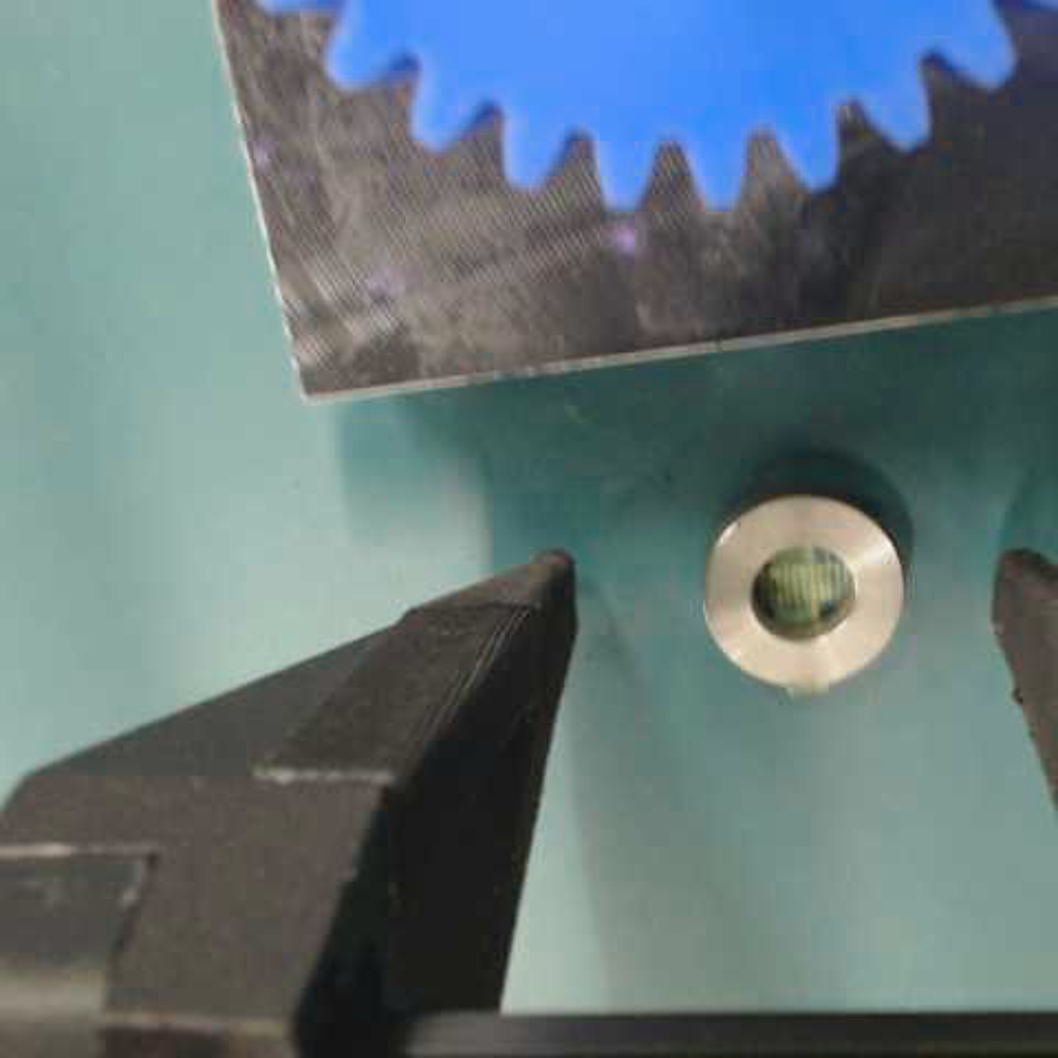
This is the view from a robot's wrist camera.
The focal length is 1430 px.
[request] gripper aperture needed for the small silver metal washer seen at (803,594)?
Options: 23 mm | 13 mm
[reply] 23 mm
[request] Tell me how far into the scene the small silver metal washer seen at (803,594) sits, measured from the camera.
Options: 83 mm | 169 mm
[reply] 169 mm
